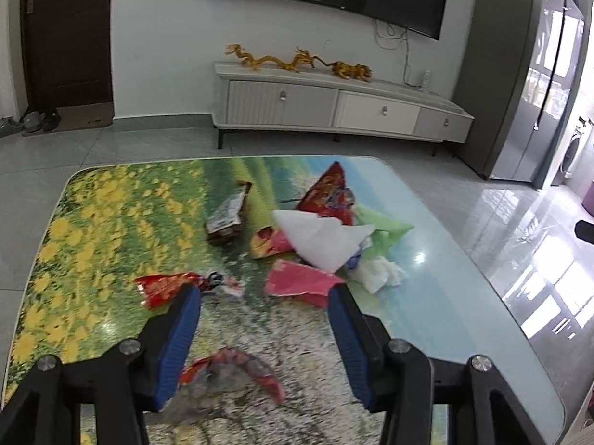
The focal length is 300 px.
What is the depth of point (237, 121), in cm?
143.6
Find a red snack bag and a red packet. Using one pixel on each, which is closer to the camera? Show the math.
Red snack bag: pixel (329, 197), depth ≈ 37.3 cm
Red packet: pixel (288, 279), depth ≈ 27.5 cm
Comparison: 27.5 < 37.3
Closer to the camera: red packet
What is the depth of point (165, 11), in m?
1.234
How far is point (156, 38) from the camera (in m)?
1.318
